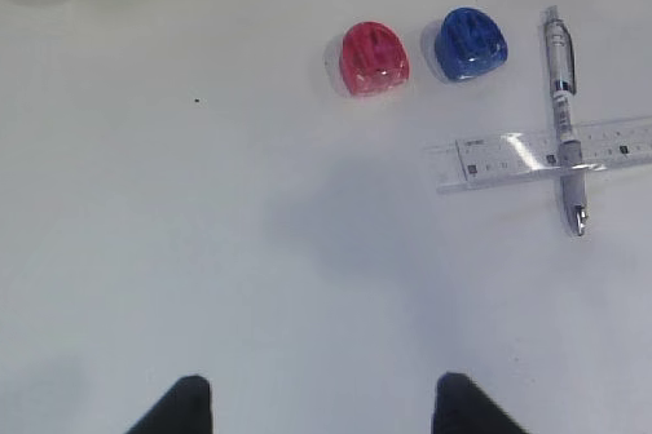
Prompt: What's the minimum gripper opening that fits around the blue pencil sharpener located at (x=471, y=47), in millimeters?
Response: 39 mm

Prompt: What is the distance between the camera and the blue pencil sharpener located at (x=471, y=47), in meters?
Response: 0.376 m

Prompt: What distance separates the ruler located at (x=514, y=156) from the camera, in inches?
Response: 14.3 in

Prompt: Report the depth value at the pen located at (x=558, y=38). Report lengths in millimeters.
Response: 393 mm

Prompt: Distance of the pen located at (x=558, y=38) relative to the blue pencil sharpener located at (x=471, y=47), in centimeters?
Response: 6.0 cm

